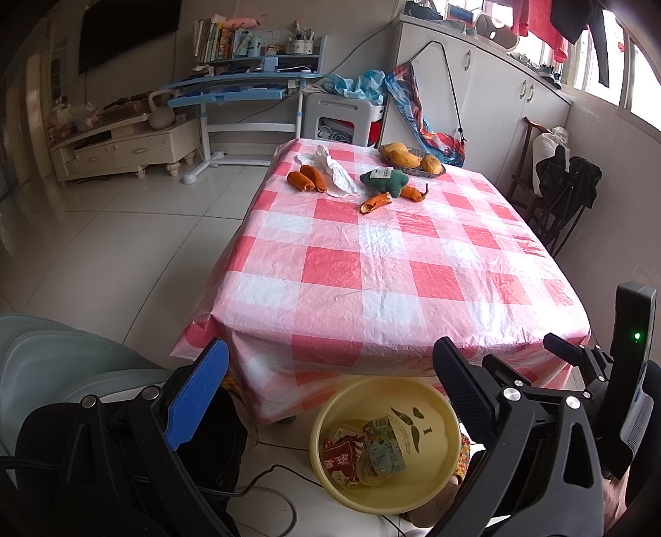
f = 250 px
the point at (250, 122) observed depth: 122 cm
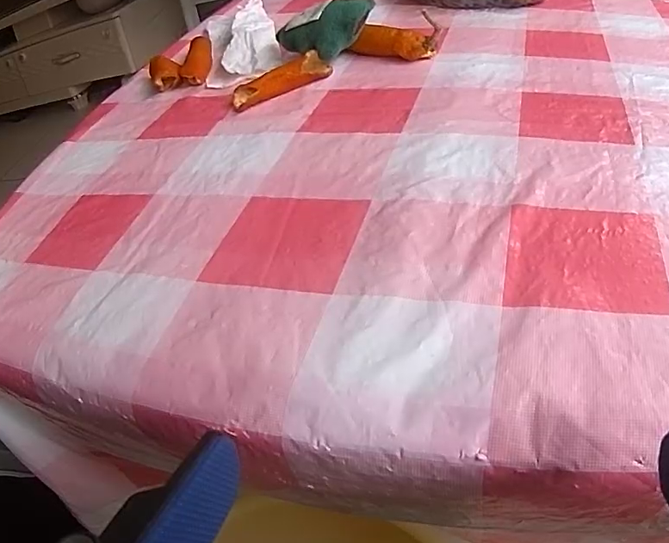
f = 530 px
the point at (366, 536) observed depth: 33 cm
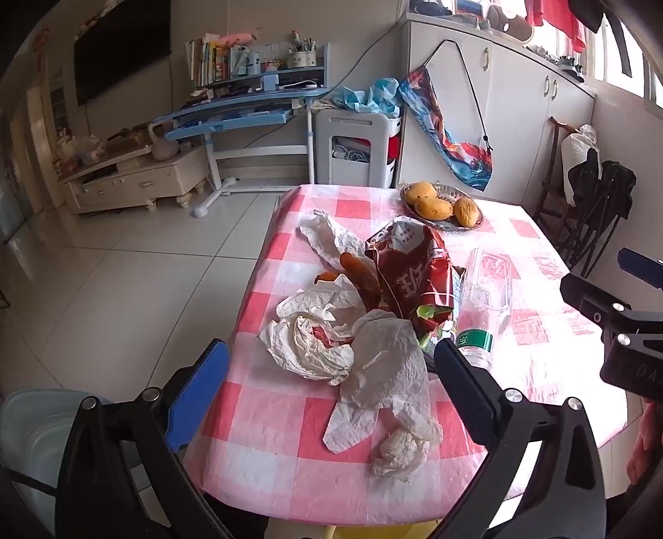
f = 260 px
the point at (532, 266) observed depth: 31 cm
